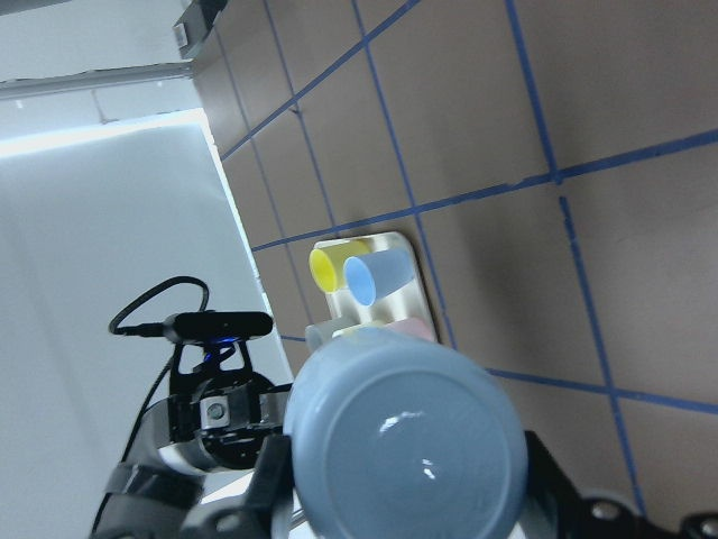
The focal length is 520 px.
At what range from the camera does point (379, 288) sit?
28.69 inches

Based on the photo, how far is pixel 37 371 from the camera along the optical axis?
6.195ft

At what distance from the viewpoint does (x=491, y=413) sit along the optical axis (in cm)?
13.0

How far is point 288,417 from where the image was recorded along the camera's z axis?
160 millimetres

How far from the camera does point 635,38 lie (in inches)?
16.56

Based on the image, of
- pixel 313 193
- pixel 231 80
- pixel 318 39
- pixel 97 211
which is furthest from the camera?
pixel 97 211

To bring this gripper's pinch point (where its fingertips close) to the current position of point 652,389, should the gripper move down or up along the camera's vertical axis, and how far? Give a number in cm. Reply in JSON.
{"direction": "down", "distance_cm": 6.1}

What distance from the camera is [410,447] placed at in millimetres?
127

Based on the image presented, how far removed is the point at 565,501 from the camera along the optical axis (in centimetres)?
11.5

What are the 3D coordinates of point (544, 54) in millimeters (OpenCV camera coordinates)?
(170, -201, 491)

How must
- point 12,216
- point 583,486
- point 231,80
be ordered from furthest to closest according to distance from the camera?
point 12,216
point 231,80
point 583,486

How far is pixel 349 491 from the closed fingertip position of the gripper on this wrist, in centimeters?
3.8

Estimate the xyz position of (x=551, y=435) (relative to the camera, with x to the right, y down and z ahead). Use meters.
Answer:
(0.231, 0.210, 0.645)

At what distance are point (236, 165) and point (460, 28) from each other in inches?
30.90

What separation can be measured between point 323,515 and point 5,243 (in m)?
2.167

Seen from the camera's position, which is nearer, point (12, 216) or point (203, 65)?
point (203, 65)

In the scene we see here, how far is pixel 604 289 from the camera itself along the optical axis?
1.702ft

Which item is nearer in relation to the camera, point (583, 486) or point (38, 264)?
point (583, 486)

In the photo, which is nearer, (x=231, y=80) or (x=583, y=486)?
(x=583, y=486)

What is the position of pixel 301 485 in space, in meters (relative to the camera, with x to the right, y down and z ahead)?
(-0.016, 0.055, 0.129)

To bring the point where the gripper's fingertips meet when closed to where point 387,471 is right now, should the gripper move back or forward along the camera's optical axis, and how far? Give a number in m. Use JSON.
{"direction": "back", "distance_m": 0.034}

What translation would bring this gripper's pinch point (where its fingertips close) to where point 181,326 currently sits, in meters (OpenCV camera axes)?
(-0.153, -0.014, 0.241)

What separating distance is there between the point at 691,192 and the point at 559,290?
0.176 meters

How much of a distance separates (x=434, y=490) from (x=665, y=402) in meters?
0.471

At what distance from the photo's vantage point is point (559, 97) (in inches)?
19.42

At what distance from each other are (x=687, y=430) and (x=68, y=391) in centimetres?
204.5

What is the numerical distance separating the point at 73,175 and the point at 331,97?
1.585 metres
